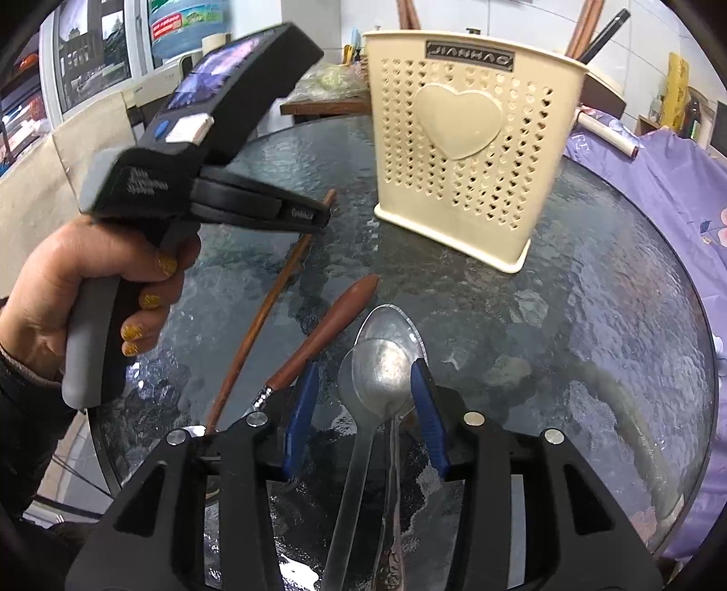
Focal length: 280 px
The surface at (534,440) sits 6.7 centimetres from the camera.
The z-distance from the camera to the surface at (166,343) is 15.7 centimetres.
Along the camera's viewing axis, the surface at (430,130) is 15.5 centimetres out.
From where the picture was taken, the surface at (315,342) is about 14.6 centimetres away.
The surface at (241,211) appears at a camera distance of 9.7 centimetres.
The camera depth at the surface at (568,434) is 11.0 centimetres.
